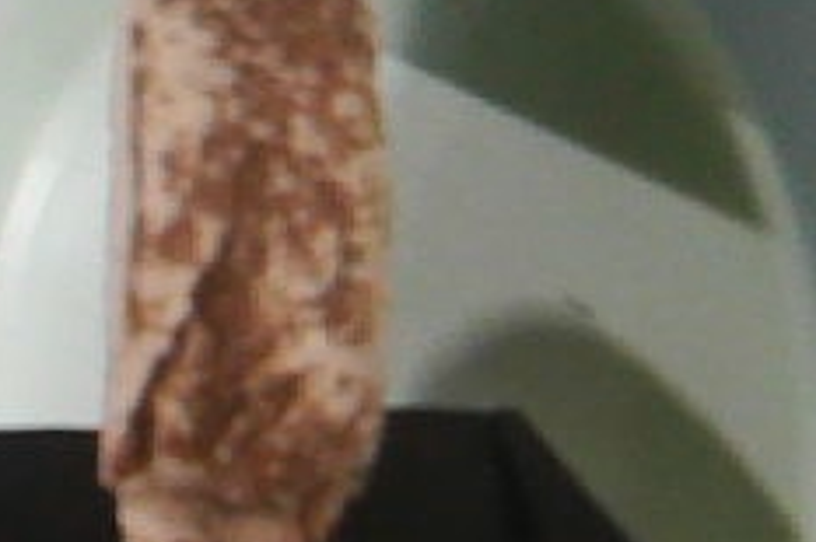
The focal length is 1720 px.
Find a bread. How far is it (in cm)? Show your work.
Position in the image: (253, 183)
Opposite edges: (111, 413), (380, 423)
Apparent size = sqrt((380 - 111)^2 + (423 - 413)^2) = 269 px
Physical size ≈ 1.4 cm
Depth = focal length * physical size / apparent size = 1720 * 1.4 / 269 = 9.0 cm
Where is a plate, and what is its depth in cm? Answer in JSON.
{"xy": [597, 271], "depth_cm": 20.3}
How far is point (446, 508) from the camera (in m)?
0.099
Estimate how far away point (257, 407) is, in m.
0.091
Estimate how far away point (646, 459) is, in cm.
19.4
